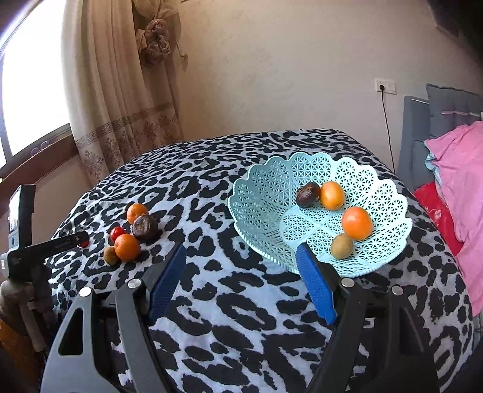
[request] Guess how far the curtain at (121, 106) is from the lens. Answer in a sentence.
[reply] From the viewpoint of this photo, the curtain is 0.756 m away.
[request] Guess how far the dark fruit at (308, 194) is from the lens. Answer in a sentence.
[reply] From the viewpoint of this photo, the dark fruit at (308, 194) is 0.233 m away.
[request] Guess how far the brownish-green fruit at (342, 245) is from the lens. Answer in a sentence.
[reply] From the viewpoint of this photo, the brownish-green fruit at (342, 245) is 0.167 m away.
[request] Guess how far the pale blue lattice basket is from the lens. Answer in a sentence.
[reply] From the viewpoint of this photo, the pale blue lattice basket is 0.255 m away.
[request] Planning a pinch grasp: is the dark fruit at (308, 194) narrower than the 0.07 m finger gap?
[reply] Yes.
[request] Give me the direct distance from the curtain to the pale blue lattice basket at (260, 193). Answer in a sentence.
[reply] The estimated distance from the pale blue lattice basket to the curtain is 0.961 m.
